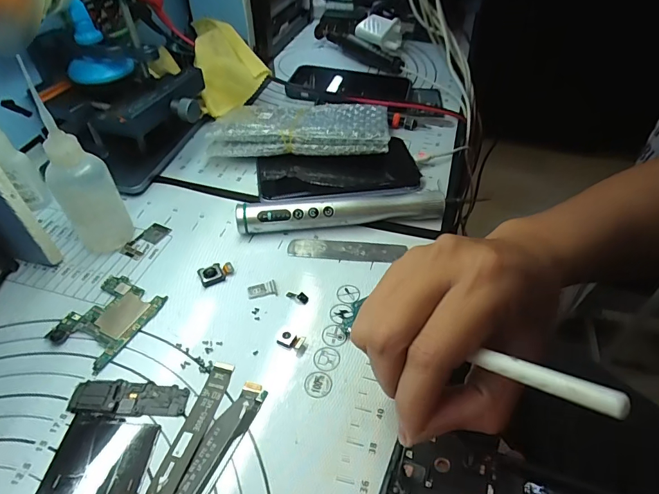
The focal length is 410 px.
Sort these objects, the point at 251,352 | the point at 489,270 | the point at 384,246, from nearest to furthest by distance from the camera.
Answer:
the point at 489,270, the point at 251,352, the point at 384,246

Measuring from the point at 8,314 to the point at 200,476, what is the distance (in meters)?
0.183

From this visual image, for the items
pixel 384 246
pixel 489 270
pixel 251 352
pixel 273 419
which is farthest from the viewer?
pixel 384 246

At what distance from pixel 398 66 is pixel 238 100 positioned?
0.219 m

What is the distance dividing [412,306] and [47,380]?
0.226 meters

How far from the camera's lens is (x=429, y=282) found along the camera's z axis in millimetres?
182

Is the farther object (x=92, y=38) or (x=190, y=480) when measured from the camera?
(x=92, y=38)

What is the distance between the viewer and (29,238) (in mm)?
294

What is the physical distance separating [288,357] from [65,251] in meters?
0.198

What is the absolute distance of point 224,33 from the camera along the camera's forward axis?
443 millimetres

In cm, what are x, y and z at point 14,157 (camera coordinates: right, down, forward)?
(-24.1, -6.9, 32.9)

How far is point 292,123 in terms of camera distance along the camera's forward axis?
0.402m

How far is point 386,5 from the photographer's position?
2.051 ft

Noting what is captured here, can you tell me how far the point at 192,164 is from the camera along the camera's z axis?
0.406m

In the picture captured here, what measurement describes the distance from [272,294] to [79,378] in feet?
0.415

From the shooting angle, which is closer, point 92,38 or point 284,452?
point 284,452

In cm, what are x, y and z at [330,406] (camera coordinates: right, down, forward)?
(0.1, 9.4, 24.4)

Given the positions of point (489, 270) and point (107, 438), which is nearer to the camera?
point (489, 270)

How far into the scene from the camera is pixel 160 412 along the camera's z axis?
24.2cm

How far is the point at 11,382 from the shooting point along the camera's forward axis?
0.836ft

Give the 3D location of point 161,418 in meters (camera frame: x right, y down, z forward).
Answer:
(-0.096, 0.098, 0.240)

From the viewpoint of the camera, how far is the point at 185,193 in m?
0.376

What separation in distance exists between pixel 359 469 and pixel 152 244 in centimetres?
22.8
